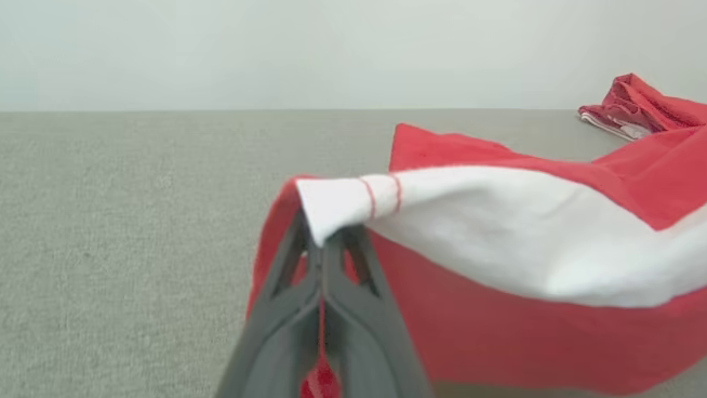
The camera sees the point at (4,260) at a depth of 23.6cm.
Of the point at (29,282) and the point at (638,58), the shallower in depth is the point at (29,282).
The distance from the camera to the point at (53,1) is 46.8cm.
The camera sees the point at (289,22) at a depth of 56.7cm.
